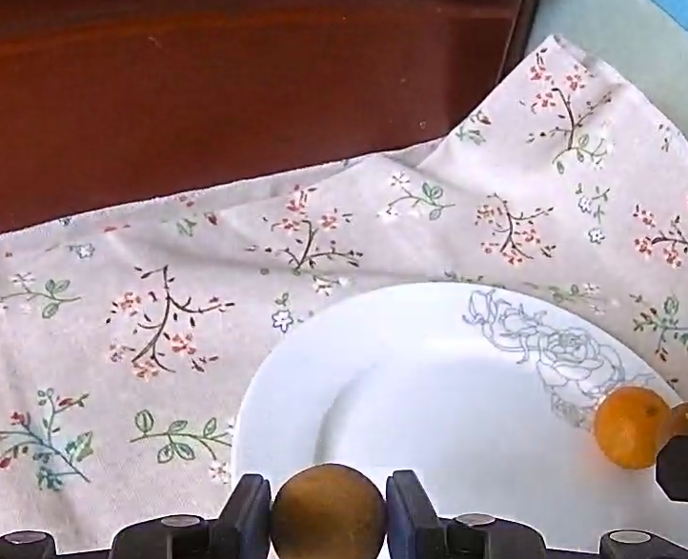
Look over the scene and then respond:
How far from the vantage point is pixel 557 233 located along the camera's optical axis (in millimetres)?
391

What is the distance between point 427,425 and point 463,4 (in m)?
0.222

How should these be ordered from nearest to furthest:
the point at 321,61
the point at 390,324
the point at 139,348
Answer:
the point at 139,348
the point at 390,324
the point at 321,61

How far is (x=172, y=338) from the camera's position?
0.958 ft

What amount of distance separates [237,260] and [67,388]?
0.103 metres

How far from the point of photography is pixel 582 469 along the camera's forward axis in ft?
0.896

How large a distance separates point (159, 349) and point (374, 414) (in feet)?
0.304

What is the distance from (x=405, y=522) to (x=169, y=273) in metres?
0.215

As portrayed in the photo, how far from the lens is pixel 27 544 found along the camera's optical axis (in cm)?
9.0

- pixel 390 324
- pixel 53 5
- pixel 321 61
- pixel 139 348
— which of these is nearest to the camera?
pixel 53 5

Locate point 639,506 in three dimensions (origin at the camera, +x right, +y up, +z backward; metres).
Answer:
(0.121, -0.091, -0.262)

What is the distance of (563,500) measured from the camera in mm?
260

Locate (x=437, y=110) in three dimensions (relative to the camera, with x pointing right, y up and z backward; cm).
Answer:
(5.4, 9.8, -40.4)

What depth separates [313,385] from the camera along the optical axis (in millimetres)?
275

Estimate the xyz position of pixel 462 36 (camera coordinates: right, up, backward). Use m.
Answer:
(0.065, 0.135, -0.374)

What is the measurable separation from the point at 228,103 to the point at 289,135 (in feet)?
0.143

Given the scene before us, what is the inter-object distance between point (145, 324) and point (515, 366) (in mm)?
163

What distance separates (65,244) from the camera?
309 millimetres

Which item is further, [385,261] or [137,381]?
[385,261]

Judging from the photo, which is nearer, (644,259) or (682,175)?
(682,175)

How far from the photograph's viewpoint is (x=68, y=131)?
293 millimetres

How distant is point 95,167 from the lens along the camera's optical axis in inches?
12.33

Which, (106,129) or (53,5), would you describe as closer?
(53,5)
